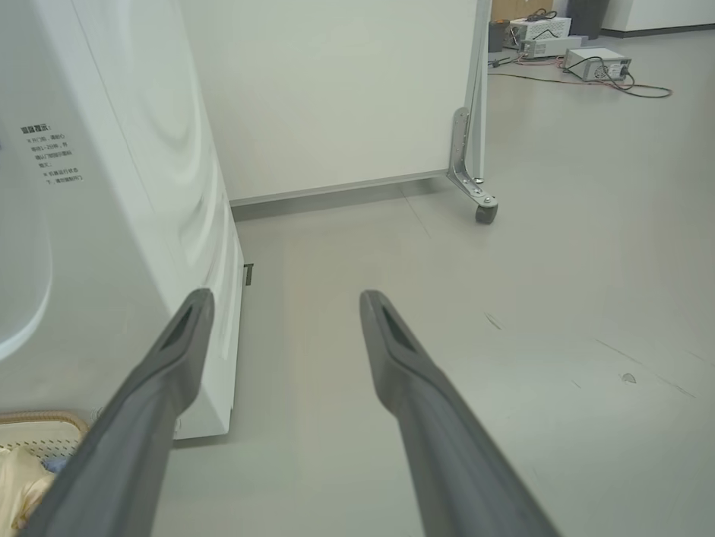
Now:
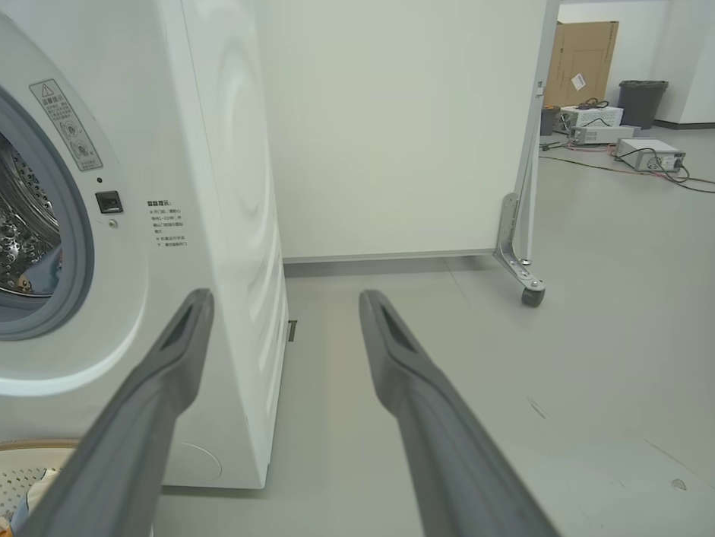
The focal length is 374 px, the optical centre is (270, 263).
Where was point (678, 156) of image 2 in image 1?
[624, 63]
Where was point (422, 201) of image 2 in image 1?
[372, 125]
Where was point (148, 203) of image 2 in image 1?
[23, 130]
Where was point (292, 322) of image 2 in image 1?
[248, 265]
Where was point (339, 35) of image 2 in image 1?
out of view
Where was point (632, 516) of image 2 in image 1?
[586, 413]
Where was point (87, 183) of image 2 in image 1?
out of view
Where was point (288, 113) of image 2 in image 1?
[217, 34]
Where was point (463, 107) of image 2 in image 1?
[407, 14]
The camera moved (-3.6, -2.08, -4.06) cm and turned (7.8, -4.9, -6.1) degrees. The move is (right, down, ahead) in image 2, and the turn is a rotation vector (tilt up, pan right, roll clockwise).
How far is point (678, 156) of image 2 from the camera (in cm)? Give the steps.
Match in image 1: (624, 63)
Lens distortion: too large to triangulate
Estimated depth ~ 149.9 cm
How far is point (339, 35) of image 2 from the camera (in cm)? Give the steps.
Match in image 1: out of view, so can't triangulate
Estimated depth ~ 77.9 cm
